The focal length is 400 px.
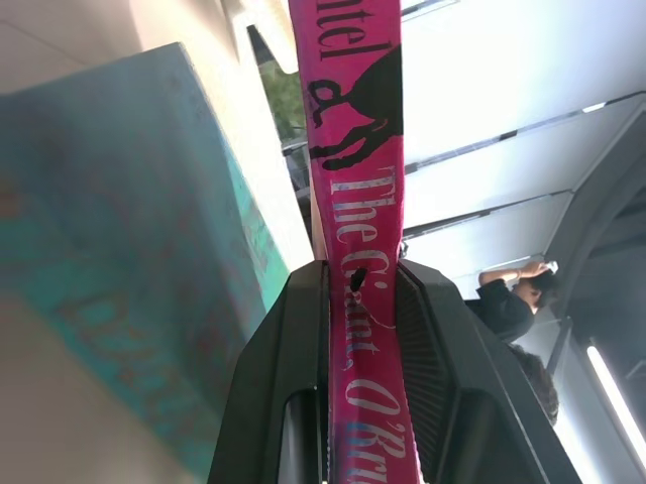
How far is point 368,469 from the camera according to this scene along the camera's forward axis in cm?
9.8

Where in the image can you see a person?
(515, 293)

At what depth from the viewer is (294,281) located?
8.2 centimetres

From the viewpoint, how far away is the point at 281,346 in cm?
6.7

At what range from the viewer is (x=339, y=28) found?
0.074 metres

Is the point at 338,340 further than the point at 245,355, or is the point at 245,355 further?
the point at 338,340

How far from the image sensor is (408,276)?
84 millimetres

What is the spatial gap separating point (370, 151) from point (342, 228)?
1.7 cm

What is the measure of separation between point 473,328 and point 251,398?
3.9 cm

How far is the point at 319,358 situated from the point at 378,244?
3.0 cm

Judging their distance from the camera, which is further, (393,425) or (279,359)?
(393,425)

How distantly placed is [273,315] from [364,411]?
0.039m

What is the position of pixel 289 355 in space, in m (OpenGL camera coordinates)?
(-0.006, -0.018, -0.066)

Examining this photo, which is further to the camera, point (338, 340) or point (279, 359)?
point (338, 340)

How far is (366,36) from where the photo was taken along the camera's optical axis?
7.4 cm

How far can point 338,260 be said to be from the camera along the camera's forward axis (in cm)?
8.7

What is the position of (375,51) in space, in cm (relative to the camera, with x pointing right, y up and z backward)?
(1.0, 3.6, -7.4)

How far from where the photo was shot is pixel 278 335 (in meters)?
0.071
